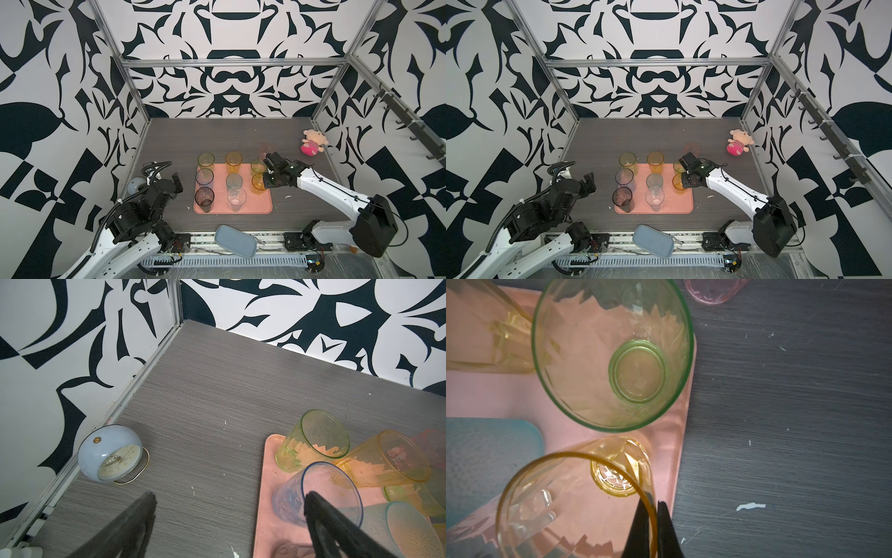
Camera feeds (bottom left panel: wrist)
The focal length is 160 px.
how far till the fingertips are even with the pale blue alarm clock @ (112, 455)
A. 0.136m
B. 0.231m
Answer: A
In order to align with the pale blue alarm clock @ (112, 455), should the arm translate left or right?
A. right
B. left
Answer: B
